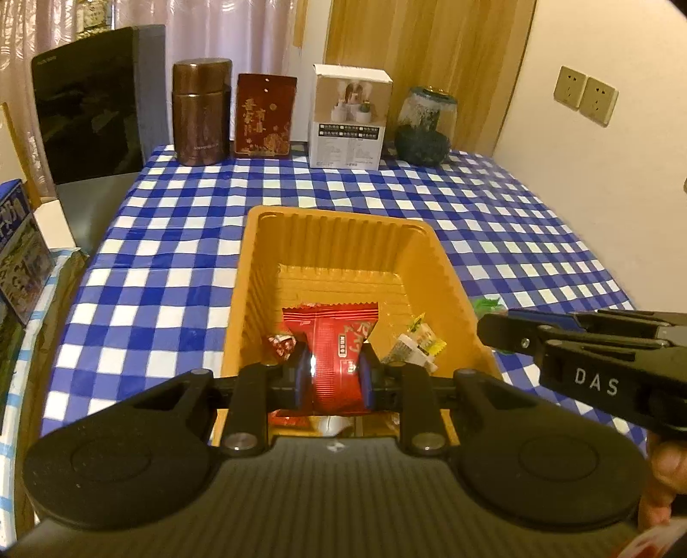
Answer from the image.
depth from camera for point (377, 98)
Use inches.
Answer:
19.5 inches.
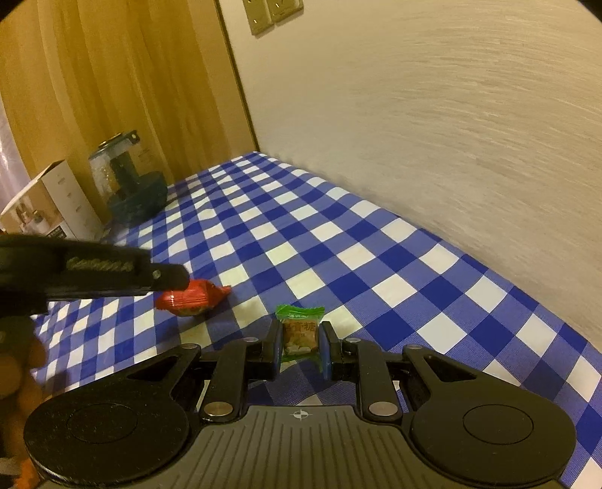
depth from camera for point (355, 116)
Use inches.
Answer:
11.1 inches.
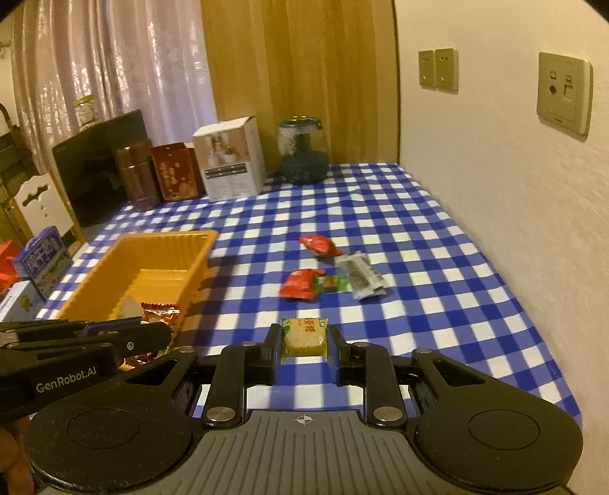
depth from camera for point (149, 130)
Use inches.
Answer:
56.2 inches.
